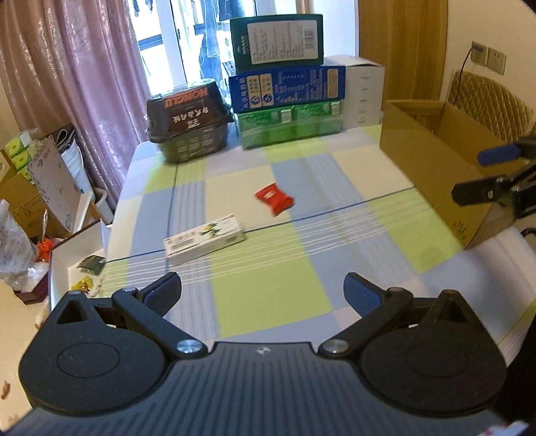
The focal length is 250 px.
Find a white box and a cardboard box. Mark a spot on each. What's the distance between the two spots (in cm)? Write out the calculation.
White box: at (218, 233), depth ≈ 38.4 cm
Cardboard box: at (265, 88), depth ≈ 50.7 cm
Offset in the image plane ≈ 31.7 cm
Depth offset = 50.7 − 38.4 = 12.3 cm
Straight-line distance = √(offset in the image plane² + depth offset²) = √(31.7² + 12.3²) = 34.0 cm
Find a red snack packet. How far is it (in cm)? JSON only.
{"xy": [272, 196], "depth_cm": 44.4}
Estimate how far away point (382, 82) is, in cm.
55.6
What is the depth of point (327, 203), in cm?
44.4
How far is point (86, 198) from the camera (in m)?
1.143
